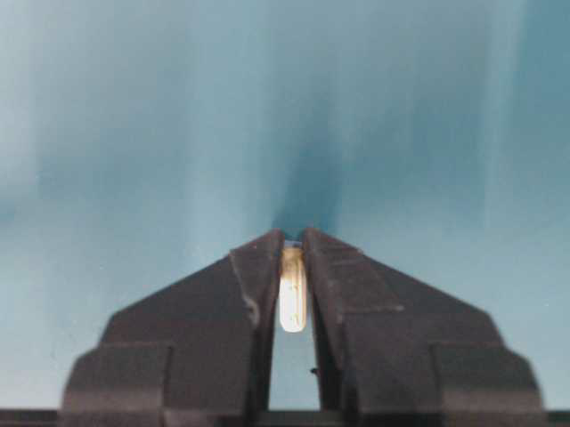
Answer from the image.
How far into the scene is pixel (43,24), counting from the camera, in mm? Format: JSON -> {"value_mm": 136}
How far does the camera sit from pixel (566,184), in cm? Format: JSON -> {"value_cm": 15}
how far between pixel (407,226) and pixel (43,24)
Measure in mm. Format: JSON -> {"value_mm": 102}
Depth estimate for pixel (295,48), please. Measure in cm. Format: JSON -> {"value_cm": 14}
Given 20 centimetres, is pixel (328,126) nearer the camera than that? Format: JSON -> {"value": true}
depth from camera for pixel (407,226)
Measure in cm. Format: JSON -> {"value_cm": 15}
